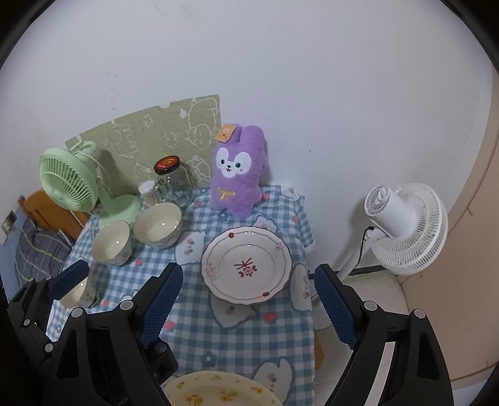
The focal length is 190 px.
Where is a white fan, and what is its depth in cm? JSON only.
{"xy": [406, 240], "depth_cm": 40.5}
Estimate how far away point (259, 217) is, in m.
0.484
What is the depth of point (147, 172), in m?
0.547
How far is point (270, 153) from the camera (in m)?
0.503
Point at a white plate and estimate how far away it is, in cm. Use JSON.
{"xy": [246, 262], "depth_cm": 39.6}
